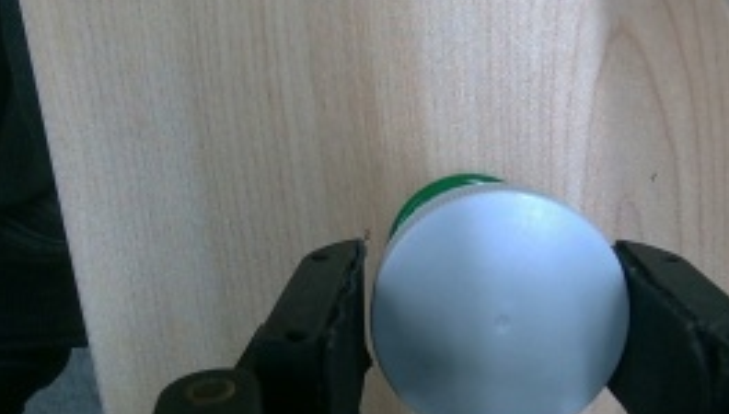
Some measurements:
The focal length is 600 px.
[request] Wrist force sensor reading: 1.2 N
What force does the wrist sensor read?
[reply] 1.2 N
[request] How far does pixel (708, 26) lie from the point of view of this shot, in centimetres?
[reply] 13.3
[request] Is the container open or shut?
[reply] Shut
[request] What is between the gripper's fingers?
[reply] A round container with a pale top is between the black gripper fingers.
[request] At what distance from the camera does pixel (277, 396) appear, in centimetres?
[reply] 7.4
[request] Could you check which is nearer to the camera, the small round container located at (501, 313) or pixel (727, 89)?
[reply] small round container located at (501, 313)
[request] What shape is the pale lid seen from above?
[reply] Round
